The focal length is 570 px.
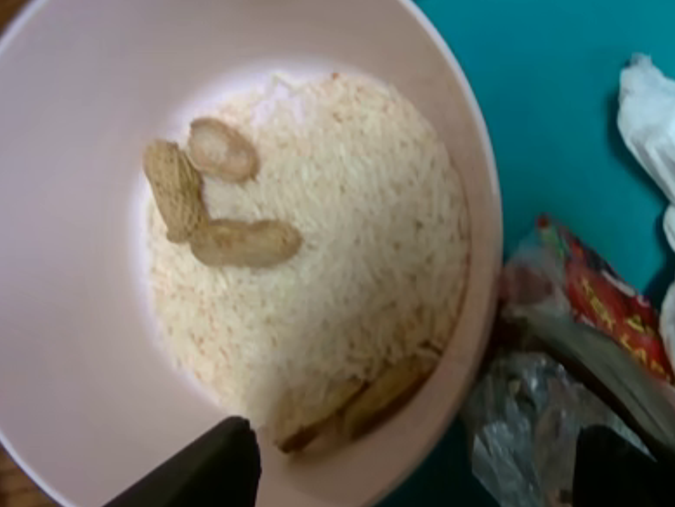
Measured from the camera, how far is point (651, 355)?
103 millimetres

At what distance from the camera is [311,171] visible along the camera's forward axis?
0.142 meters

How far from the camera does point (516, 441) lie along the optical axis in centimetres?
10.5

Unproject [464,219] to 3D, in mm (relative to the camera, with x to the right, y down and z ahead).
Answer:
(28, -7, 122)

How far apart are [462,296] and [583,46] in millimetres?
67

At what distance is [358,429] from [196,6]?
0.100 metres

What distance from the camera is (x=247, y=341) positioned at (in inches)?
5.83

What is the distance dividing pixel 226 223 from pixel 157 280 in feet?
0.105

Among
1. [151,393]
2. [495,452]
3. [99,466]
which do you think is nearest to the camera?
[495,452]

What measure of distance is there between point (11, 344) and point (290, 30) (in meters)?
0.095

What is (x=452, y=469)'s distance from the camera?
0.135m

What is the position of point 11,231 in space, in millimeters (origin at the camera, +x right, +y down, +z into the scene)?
(-74, -5, 140)

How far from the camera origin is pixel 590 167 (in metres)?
0.126

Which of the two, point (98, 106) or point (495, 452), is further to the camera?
point (98, 106)

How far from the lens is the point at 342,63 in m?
0.138

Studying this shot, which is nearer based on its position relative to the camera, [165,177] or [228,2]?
[228,2]

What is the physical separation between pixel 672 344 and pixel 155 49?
5.17 inches

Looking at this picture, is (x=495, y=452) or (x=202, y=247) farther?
(x=202, y=247)

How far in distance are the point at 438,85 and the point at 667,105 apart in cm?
5.5

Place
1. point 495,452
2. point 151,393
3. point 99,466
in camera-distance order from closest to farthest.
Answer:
point 495,452 → point 99,466 → point 151,393

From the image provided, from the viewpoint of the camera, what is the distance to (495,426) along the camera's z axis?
4.21 inches

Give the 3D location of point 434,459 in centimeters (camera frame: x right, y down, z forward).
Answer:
(2.4, 5.1, 13.7)

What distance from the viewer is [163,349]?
0.161 m
